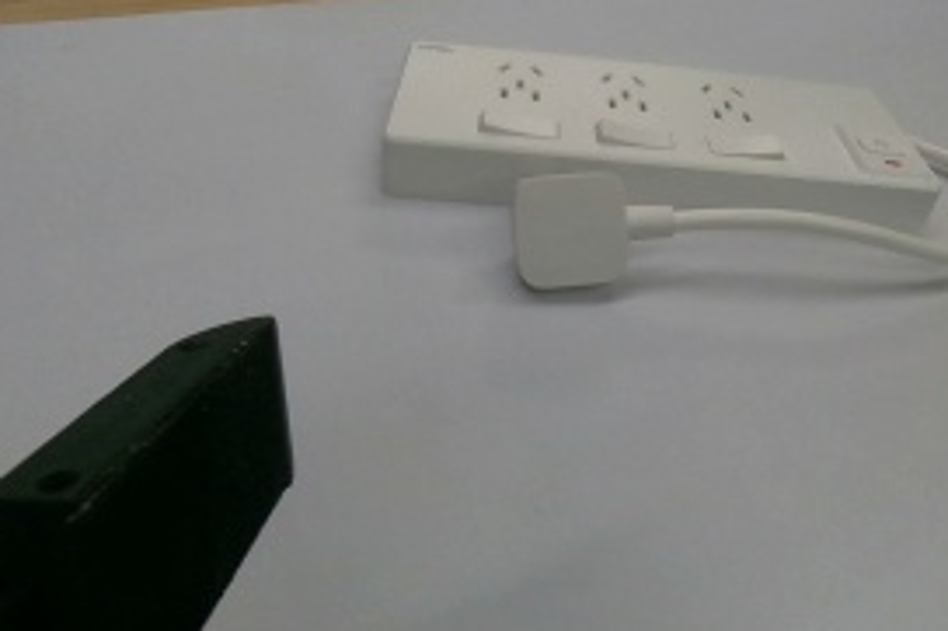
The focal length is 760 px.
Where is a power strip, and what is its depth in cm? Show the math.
Position in the image: (709, 137)
Edge pixels: (390, 117), (922, 158)
Size in the image = sqrt((922 - 390)**2 + (158 - 117)**2) = 534 px
Real size ~ 21.0 cm
Distance from the camera = focal length * real size / size in the image = 760 * 21.0 / 534 = 29.9 cm
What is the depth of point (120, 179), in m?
0.272
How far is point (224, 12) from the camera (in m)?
0.390
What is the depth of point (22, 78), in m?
0.319
